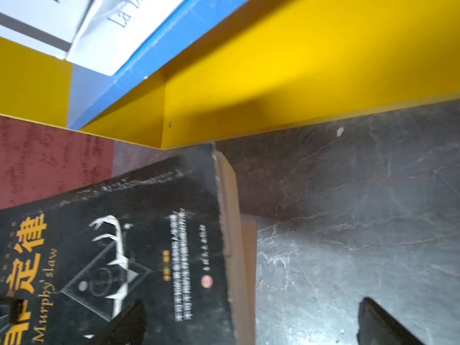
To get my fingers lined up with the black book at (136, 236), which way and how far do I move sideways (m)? left by 0.077
